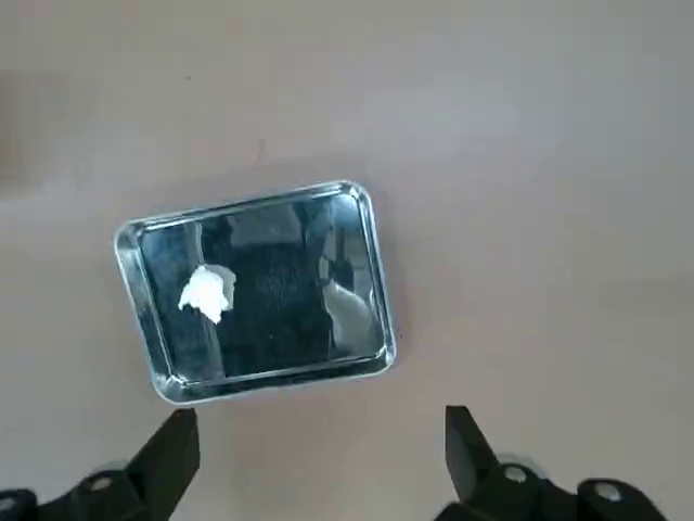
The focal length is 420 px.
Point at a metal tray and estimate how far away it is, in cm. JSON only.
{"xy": [309, 317], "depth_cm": 44.4}
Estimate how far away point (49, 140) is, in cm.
42.5
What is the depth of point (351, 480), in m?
0.486
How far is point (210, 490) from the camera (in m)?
0.497
